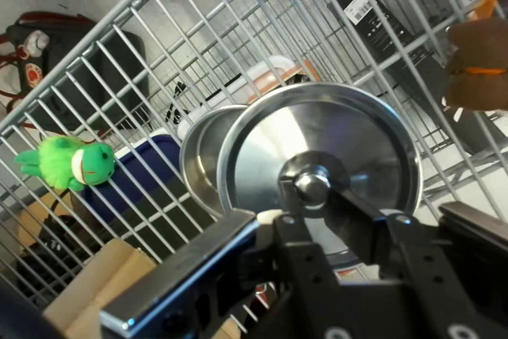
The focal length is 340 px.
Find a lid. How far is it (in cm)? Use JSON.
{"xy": [318, 126], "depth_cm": 18.2}
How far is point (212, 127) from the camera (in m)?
0.281
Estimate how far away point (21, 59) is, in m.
0.895
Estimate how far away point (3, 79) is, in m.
0.976
